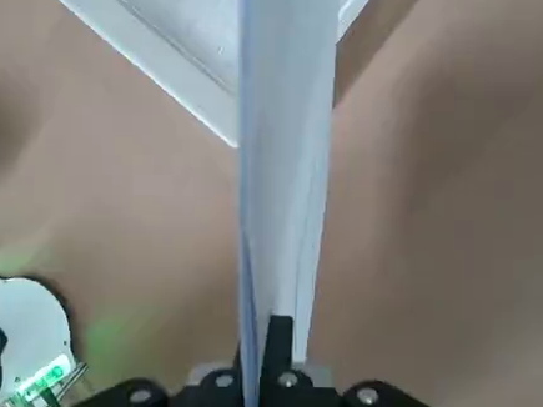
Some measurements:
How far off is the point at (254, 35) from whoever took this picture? approximately 0.121 m
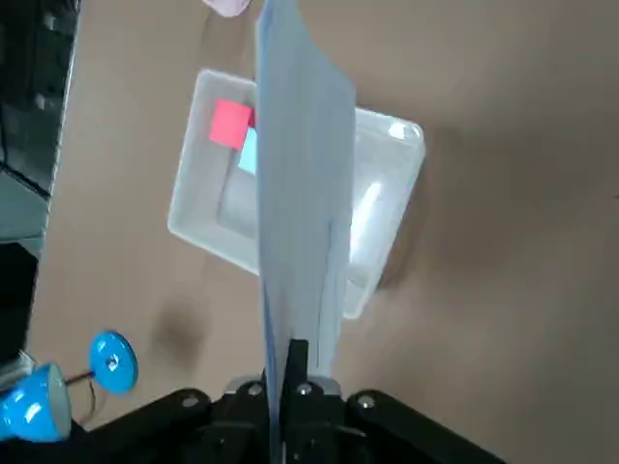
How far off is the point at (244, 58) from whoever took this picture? approximately 0.595 m
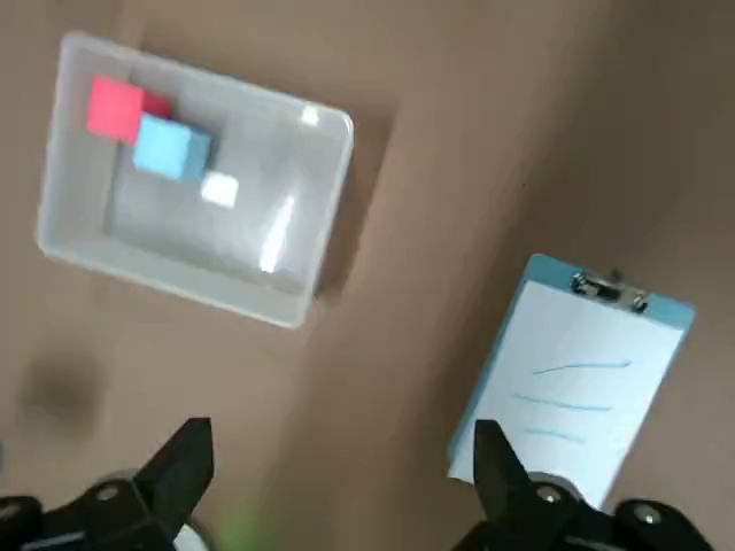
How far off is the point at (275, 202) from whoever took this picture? approximately 0.578 m
